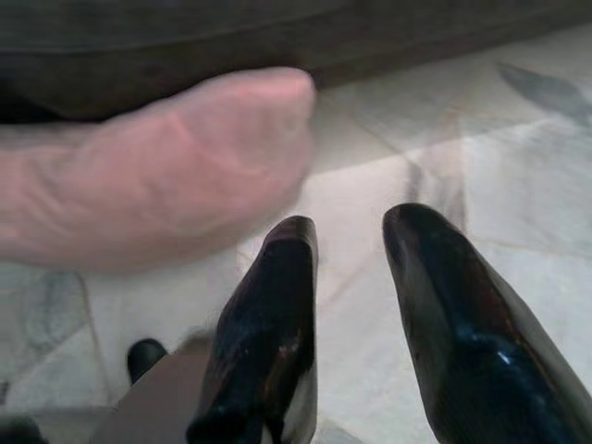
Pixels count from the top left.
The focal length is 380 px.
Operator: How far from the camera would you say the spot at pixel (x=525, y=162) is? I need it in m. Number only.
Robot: 0.699
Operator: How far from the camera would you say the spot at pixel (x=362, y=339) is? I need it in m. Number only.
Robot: 0.627
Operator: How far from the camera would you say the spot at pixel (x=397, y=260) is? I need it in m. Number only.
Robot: 0.085
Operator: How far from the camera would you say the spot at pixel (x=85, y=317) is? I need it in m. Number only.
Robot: 0.627
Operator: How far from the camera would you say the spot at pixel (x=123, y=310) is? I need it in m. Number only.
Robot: 0.630
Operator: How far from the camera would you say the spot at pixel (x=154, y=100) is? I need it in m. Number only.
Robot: 0.371
